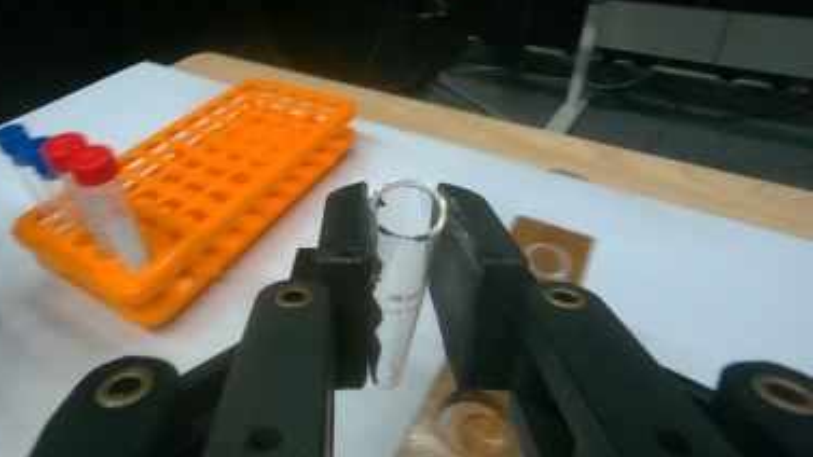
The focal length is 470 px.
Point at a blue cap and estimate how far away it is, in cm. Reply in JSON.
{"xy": [11, 134], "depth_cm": 24.7}
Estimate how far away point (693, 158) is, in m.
1.418
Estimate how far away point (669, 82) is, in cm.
177.3
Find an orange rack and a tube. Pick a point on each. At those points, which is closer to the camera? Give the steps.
Orange rack: at (221, 171), depth ≈ 34.0 cm
Tube: at (408, 205), depth ≈ 9.6 cm
Comparison: 9.6 < 34.0
Answer: tube
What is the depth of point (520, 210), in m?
0.351
